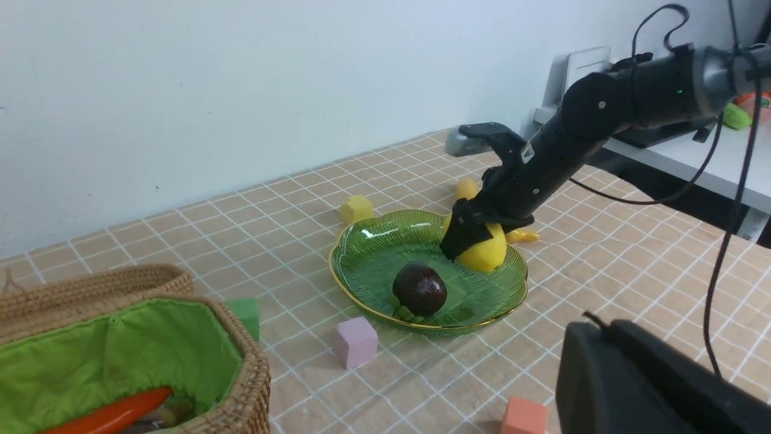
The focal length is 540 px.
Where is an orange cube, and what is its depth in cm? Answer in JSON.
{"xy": [526, 413], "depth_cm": 50.6}
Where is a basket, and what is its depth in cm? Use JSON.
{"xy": [46, 321], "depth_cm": 42.7}
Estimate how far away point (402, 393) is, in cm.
56.5
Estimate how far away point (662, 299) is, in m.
0.75
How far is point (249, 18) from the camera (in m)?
0.77
